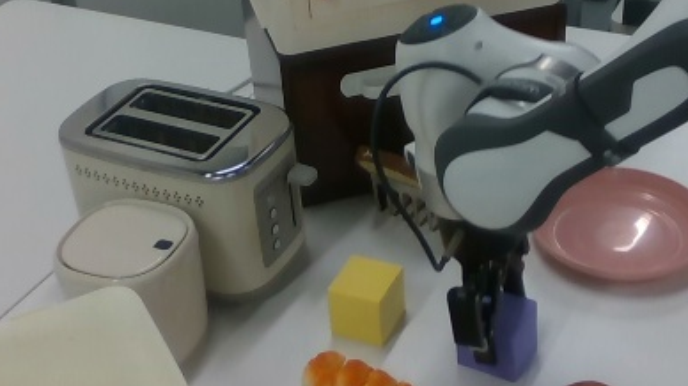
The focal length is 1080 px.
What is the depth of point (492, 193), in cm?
78.2
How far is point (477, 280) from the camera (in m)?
0.980
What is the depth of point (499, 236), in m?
0.960
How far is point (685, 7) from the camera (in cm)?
68.3
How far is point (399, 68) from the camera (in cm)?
89.3
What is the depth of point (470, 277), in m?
0.986
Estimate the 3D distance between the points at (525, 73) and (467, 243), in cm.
19.4
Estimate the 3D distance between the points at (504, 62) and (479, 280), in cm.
22.6
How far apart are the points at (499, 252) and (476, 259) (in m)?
0.022
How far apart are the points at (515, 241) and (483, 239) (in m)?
0.036
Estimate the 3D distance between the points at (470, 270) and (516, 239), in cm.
5.0
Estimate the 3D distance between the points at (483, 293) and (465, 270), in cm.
2.9
